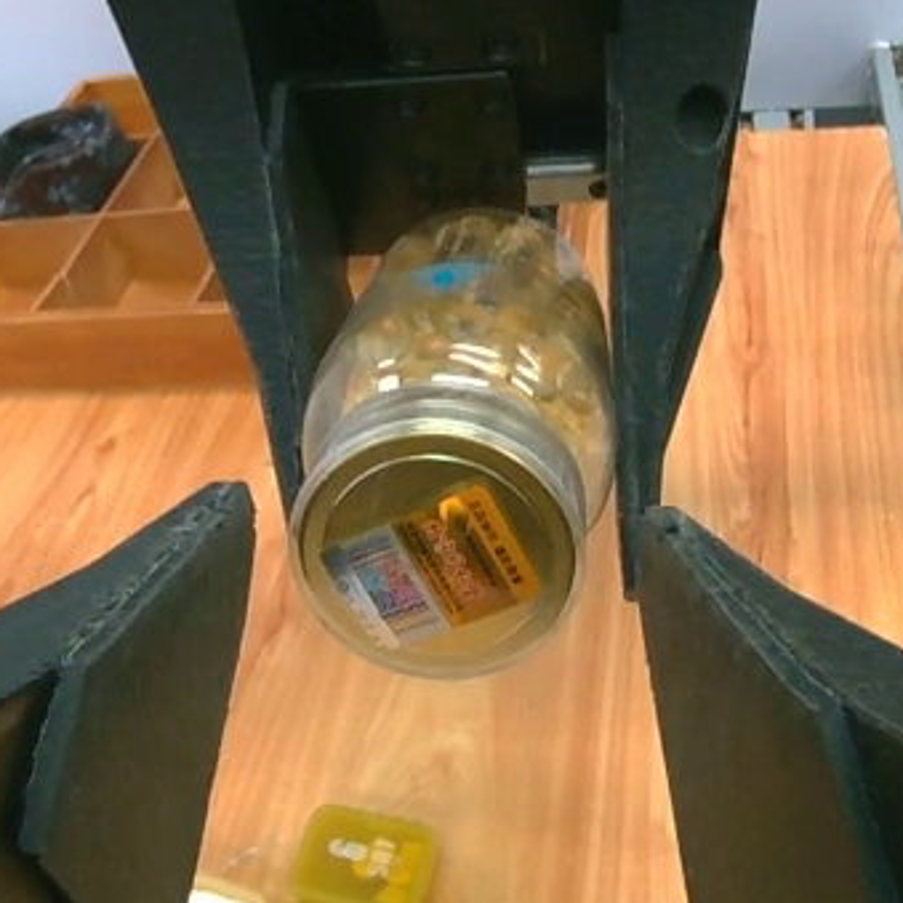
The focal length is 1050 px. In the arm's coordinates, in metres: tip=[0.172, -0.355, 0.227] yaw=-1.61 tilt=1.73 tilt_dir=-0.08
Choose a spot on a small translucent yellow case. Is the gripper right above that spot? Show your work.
Small translucent yellow case: at (355, 875)
Going straight down, the gripper lands at: (442, 517)
Error right in the image ≈ -0.064 m
Error up in the image ≈ 0.036 m (as if seen from straight overhead; perspective puts the point's pixel below the landing spot)
Image right, in the arm's axes = (cos(yaw), sin(yaw)) = (cos(-1.61), sin(-1.61)) = (-0.039, -0.999)
Image up, in the arm's axes = (-sin(yaw), cos(yaw)) = (0.999, -0.039)
Move = error right · image right + error up · image up = -0.064 · (-0.039, -0.999) + 0.036 · (0.999, -0.039) = (0.038, 0.063) m
Goal = tip + move = (0.172, -0.355) + (0.038, 0.063) = (0.210, -0.292) m
Distance to move = √(0.038² + 0.063²) = 0.074 m
Lined up (within 0.02 m)? 0.074 ≥ 0.02, so no
